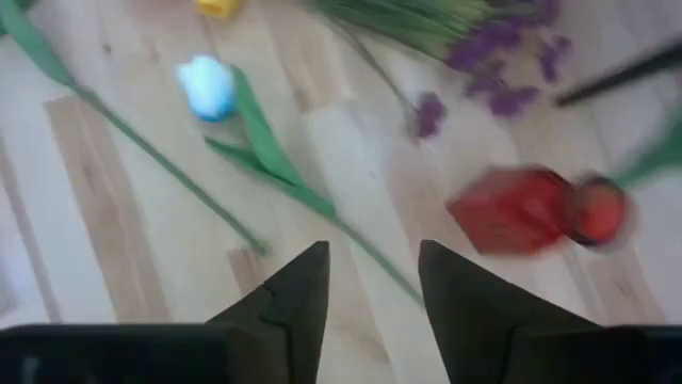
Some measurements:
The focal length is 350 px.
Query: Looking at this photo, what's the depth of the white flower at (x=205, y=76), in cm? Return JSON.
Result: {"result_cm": 23.5}
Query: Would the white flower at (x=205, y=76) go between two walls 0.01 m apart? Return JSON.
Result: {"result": false}
